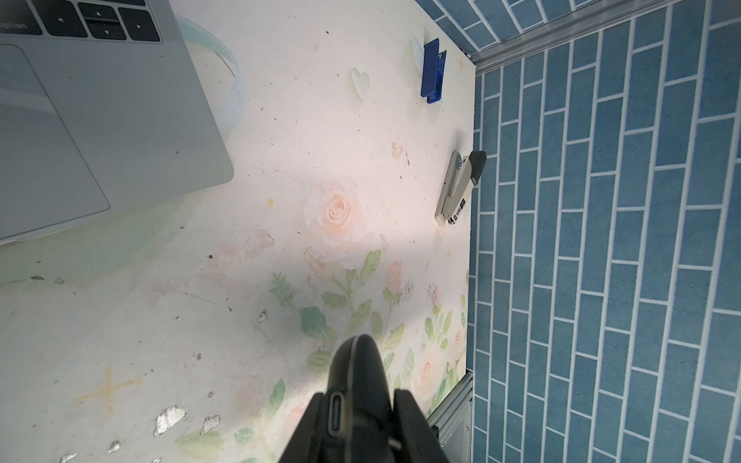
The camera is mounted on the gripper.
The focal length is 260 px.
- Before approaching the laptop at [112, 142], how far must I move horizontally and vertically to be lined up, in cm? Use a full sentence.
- Aiming the tool tip at the laptop at [112, 142] without moving forward requires 16.3 centimetres to the left and 6.9 centimetres up.
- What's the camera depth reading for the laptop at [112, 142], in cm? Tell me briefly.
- The camera depth at the laptop at [112, 142] is 16.9 centimetres.
